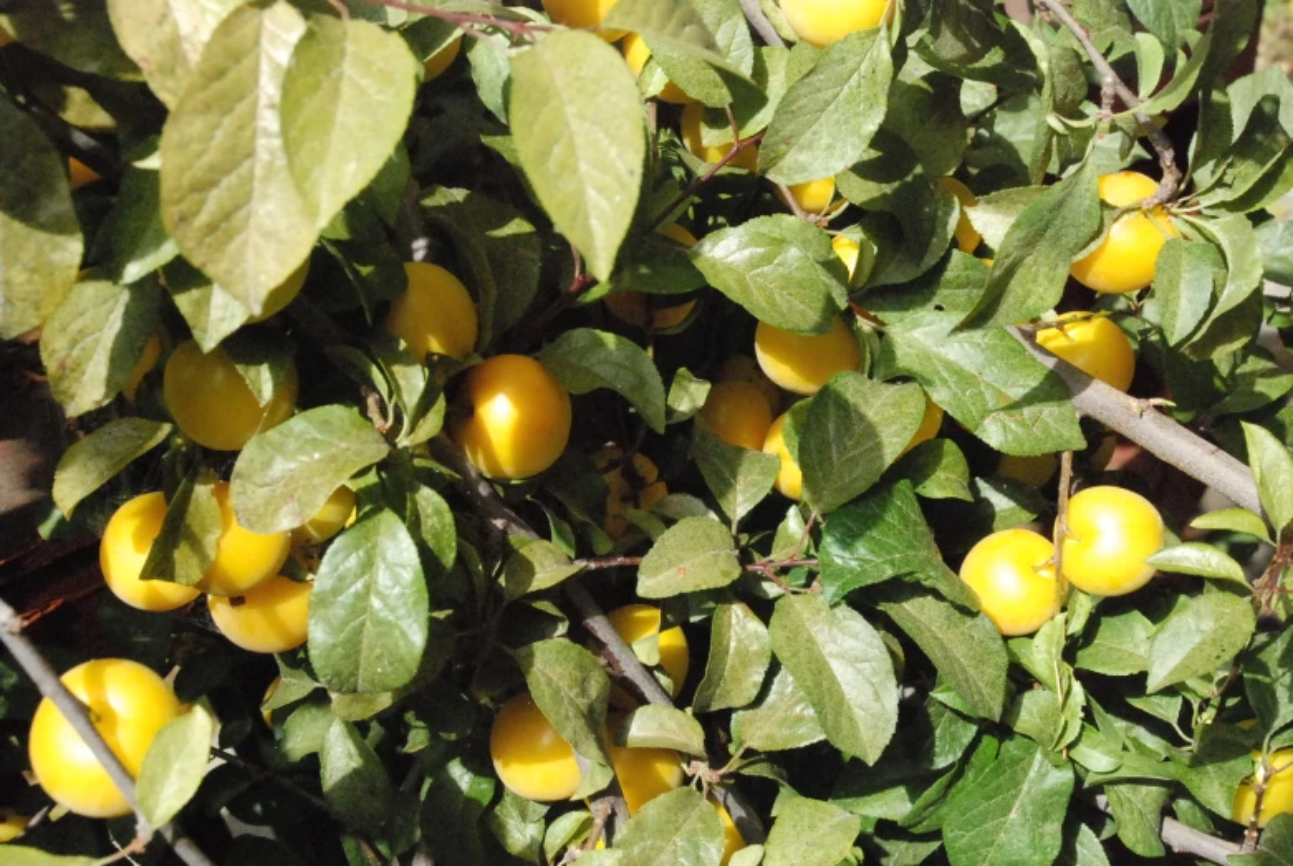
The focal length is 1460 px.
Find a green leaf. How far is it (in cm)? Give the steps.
Location: (581, 138)
Opposite edges: (558, 32), (605, 277)
Apparent size = sqrt((605 - 558)^2 + (277 - 32)^2) = 249 px
Physical size ≈ 4.4 cm
Depth = focal length * physical size / apparent size = 1460 * 4.4 / 249 = 25.8 cm
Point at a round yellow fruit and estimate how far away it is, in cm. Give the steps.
Location: (115, 721)
Opposite edges: (55, 800), (143, 666)
Apparent size = sqrt((143 - 55)^2 + (800 - 666)^2) = 160 px
Physical size ≈ 3.5 cm
Depth = focal length * physical size / apparent size = 1460 * 3.5 / 160 = 31.9 cm
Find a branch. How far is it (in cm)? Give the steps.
Location: (1153, 431)
Opposite edges: (1010, 331), (1259, 500)
Apparent size = sqrt((1259 - 1010)^2 + (500 - 331)^2) = 301 px
Physical size ≈ 7.6 cm
Depth = focal length * physical size / apparent size = 1460 * 7.6 / 301 = 36.9 cm
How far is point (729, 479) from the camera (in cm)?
38.3
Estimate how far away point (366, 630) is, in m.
0.313
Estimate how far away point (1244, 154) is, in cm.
37.1
